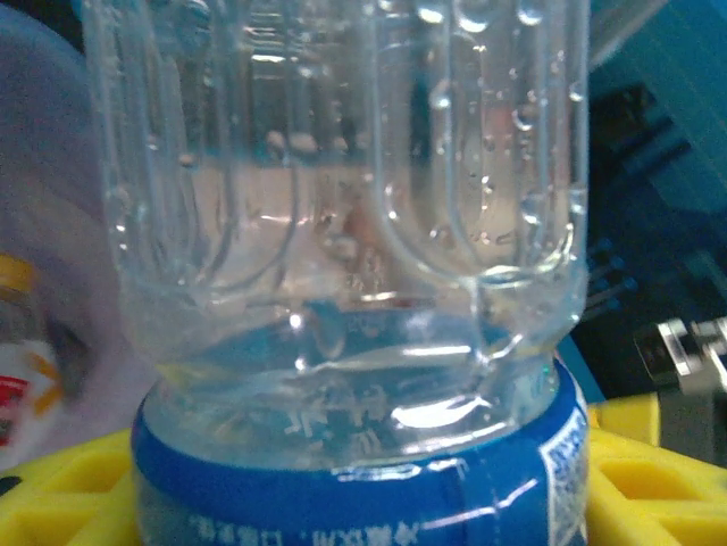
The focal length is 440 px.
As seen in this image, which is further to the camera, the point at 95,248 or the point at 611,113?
the point at 611,113

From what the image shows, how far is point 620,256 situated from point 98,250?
0.72 meters

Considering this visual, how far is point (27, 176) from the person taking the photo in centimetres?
24.0

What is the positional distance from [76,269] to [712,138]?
0.74m

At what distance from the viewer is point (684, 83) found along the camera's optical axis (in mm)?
603

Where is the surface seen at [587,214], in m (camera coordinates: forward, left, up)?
(0.733, -0.374, 0.096)

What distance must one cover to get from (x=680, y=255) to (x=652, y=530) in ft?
2.38

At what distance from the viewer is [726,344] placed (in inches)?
13.58

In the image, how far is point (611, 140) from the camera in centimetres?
68.7

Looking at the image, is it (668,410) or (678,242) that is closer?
(668,410)

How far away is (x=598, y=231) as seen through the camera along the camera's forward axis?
2.373ft

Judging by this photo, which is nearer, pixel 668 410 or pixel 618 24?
pixel 668 410

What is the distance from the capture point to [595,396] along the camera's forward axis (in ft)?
2.41

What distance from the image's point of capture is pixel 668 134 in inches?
24.66

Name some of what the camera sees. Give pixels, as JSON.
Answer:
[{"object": "blue label", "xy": [352, 498]}]

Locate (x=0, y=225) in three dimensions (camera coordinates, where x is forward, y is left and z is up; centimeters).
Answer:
(25.7, 21.3, 2.7)

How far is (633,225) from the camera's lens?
2.234ft

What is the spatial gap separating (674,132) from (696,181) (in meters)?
0.08
